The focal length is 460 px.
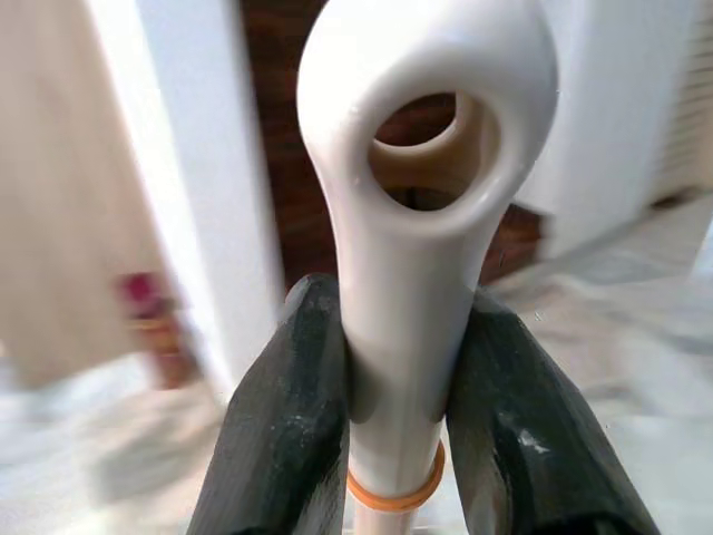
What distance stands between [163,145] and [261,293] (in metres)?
0.328

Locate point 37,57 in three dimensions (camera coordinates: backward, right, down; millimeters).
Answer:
(-897, -642, -410)

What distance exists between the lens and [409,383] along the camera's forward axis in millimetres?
74

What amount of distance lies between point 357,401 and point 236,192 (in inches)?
30.99

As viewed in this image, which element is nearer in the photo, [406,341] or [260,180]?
[406,341]

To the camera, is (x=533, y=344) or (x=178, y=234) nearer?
(x=533, y=344)

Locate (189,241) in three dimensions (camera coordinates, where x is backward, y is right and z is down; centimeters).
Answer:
(-84.1, -31.9, -4.4)

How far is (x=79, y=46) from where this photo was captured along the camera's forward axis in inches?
36.31

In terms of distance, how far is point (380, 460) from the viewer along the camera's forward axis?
0.092m

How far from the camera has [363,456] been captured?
9.3 cm

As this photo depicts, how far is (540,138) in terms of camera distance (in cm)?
6.4

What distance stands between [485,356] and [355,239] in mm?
28

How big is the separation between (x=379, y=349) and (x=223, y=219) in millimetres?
803

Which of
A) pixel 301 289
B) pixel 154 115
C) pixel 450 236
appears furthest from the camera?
pixel 154 115

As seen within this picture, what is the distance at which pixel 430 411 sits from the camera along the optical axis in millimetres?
82

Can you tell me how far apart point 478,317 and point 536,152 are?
0.094ft

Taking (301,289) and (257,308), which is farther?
(257,308)

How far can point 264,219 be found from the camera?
857 mm

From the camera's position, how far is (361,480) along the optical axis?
0.100 m

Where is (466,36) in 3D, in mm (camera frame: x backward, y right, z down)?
(-57, 13, -29)

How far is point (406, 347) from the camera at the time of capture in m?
0.068

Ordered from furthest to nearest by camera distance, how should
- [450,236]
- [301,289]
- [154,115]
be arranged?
[154,115], [301,289], [450,236]

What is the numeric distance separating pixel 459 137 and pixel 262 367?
43mm
